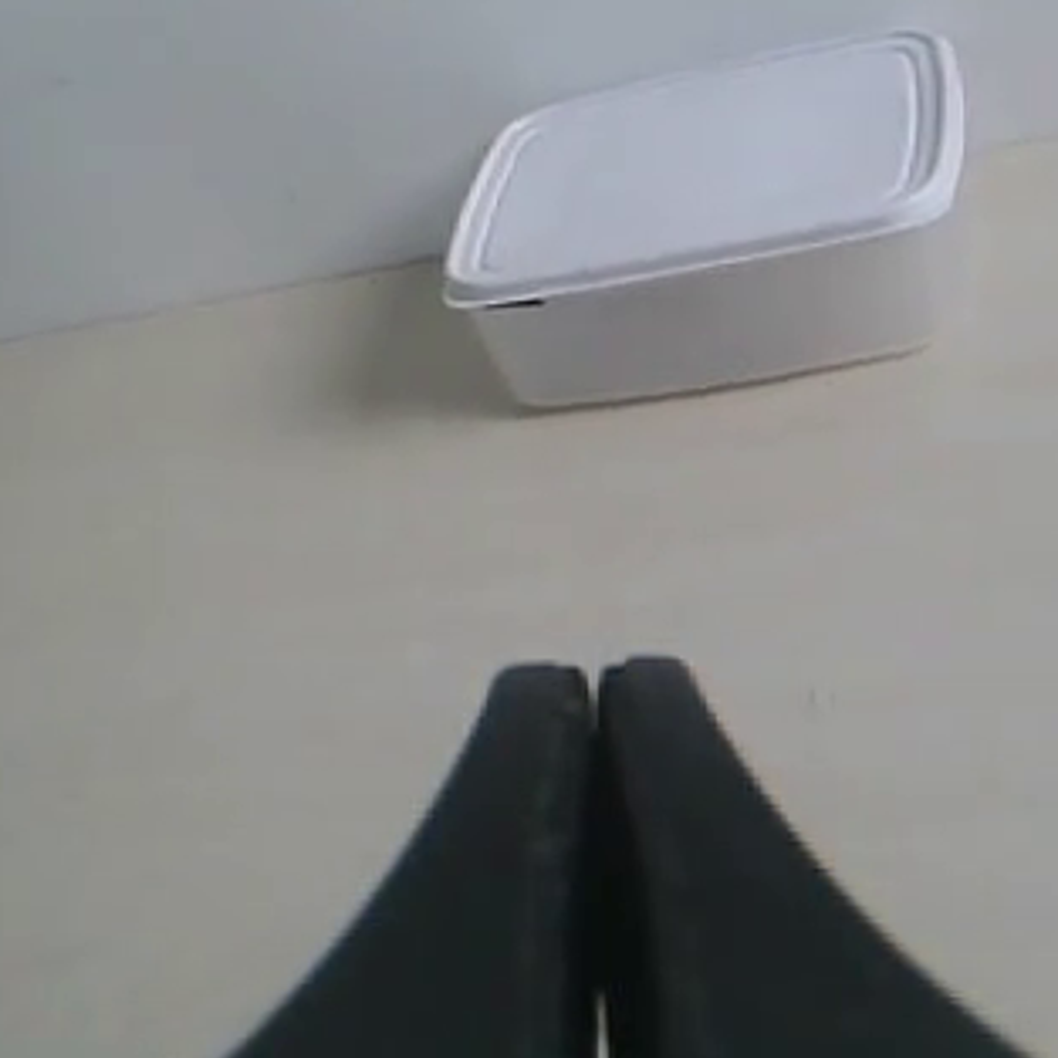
1. What's the white container's width (centimeters)? A rough figure will do.
Somewhere near 19 centimetres.
